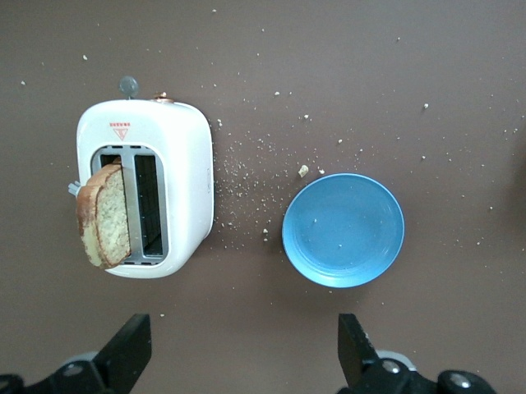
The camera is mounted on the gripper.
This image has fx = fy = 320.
How much approach distance remains between the fingertips and the blue plate at <343, 231>?
37.3cm.
by how far is the white toaster at <185, 181> above or below the gripper axis in the wrist cam image
6.5cm up.
To center the gripper on the blue plate at <343, 231>, go left or right?
Right.
Tell me the along-axis distance from the gripper's tips to the white toaster at <185, 181>.
22.5cm.
What's the left-right separation from the fingertips to the white toaster at <185, 181>?
8.7cm left.
